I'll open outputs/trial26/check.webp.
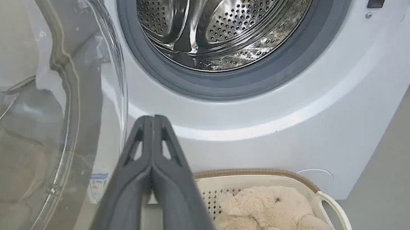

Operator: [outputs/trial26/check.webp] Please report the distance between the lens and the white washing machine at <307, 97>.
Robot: 52.6 cm
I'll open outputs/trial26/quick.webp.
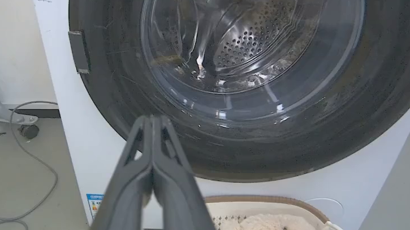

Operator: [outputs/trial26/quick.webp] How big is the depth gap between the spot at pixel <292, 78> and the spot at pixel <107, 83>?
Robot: 9.9 cm
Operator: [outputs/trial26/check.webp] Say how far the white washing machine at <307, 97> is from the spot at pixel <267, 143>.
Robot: 11.3 cm
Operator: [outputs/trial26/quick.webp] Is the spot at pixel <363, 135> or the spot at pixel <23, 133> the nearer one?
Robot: the spot at pixel <363, 135>
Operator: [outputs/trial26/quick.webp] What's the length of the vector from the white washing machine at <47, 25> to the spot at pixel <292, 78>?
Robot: 40.8 cm
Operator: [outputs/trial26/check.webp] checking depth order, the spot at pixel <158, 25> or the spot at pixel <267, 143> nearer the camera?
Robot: the spot at pixel <267, 143>
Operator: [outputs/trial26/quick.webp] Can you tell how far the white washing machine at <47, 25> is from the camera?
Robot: 37.7 cm
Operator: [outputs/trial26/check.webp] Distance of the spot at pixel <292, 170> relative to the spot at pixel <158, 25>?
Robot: 51.3 cm
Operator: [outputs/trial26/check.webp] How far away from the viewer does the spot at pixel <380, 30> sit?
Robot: 46.1 cm
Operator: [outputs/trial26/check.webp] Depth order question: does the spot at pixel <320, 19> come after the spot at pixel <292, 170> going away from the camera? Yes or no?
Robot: no
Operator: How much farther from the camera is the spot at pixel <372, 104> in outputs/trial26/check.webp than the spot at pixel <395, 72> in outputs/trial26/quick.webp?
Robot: 11.2 cm
